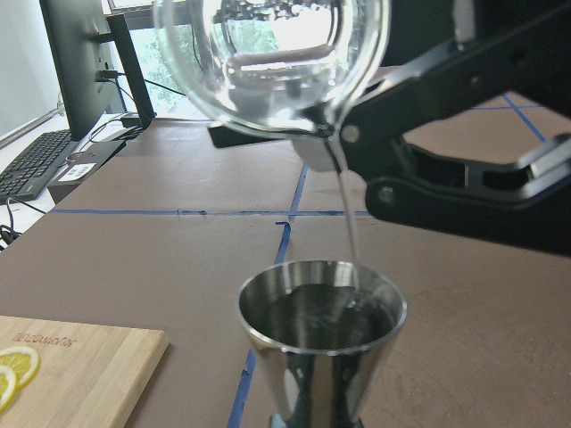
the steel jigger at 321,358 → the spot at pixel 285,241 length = 40.2 cm
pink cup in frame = no
